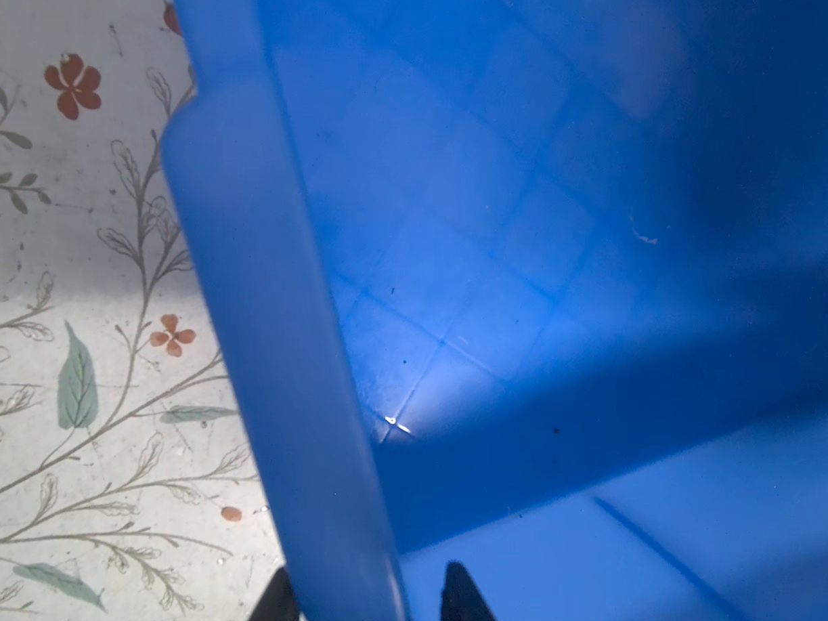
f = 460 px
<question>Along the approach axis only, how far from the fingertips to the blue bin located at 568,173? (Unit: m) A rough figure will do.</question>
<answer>0.12 m</answer>
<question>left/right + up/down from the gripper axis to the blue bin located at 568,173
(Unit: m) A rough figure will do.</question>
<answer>right 0.08 m; up 0.06 m</answer>
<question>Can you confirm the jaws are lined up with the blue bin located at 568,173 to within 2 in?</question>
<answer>no</answer>
